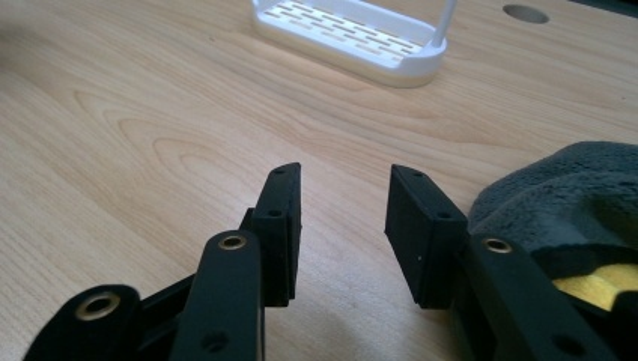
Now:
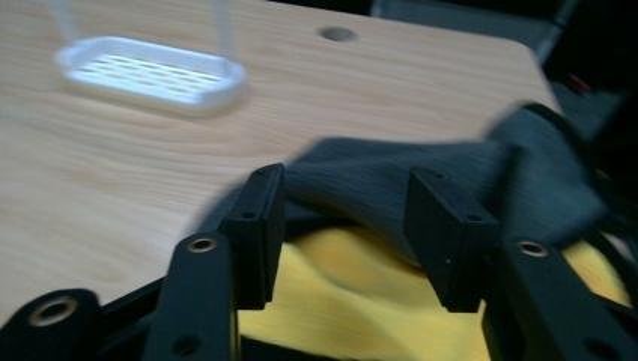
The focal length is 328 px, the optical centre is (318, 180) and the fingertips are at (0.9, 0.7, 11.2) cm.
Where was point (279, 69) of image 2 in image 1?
[467, 45]
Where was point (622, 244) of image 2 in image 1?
out of view
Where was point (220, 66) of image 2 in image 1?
[415, 32]
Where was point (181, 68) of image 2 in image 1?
[367, 26]
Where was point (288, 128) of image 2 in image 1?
[495, 117]
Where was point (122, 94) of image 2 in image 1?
[311, 45]
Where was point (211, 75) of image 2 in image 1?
[402, 40]
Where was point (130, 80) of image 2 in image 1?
[317, 31]
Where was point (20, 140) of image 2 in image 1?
[214, 77]
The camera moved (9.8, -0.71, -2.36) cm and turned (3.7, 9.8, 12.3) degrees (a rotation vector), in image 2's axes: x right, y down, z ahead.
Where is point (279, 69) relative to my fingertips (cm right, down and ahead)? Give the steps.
In image 1: (467, 45)
Lens distortion: small
Without the rotation = (467, 45) rotated by (-3.7, -9.8, -12.3) degrees = (374, 55)
Parallax in x = 374 - 279 = 95 px
Pixels from centre = 374 - 318 = 56 px
Depth = (focal length * move right - pixels from centre * move ahead) / parallax = (328 * 9.8 - 56 * (-2.36)) / 95 = (3214.4 - (-132.16)) / 95 = 3346.56 / 95 = 35.2 cm
Right of the camera = (x - centre x) * depth / focal length = (279 - 318) * 35.2 / 328 = -4.2 cm
Down from the camera = (y - centre y) * depth / focal length = (69 - 180) * 35.2 / 328 = -11.9 cm
From the fingertips = (right, down, depth) - fingertips = (-4.2, -11.9, 35.2) - (0.9, 0.7, 11.2) = (-5.1, -12.6, 24.0) cm
Would the fingertips close on that exact spot? no
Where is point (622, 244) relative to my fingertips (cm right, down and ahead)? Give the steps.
In image 1: out of view, so can't triangulate
Depth by eye ≈ 19.7 cm
Right of the camera ≈ 18.4 cm
Down from the camera ≈ 3.9 cm
From the fingertips = (right, down, depth) - fingertips = (18.4, 3.9, 19.7) - (0.9, 0.7, 11.2) = (17.5, 3.2, 8.5) cm
Would the fingertips close on that exact spot? no
